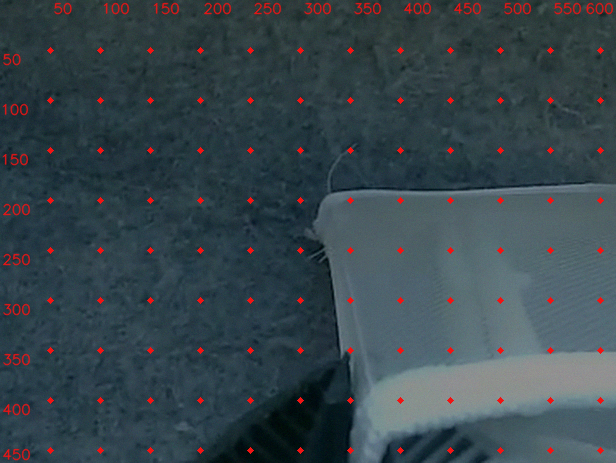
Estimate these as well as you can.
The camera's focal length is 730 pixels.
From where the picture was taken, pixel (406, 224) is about 27.7 centimeters away.
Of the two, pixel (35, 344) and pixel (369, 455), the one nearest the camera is pixel (369, 455).
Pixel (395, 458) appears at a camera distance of 10.4 centimeters.
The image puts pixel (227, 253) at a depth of 29.3 centimeters.
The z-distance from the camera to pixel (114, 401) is 28.1 centimeters.
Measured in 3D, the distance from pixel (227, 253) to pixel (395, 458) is 19.6 centimeters.
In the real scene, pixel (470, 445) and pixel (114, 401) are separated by 20.4 centimeters, point to point.
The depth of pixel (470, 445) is 10.4 centimeters.
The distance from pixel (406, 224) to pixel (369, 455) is 17.6 centimeters.
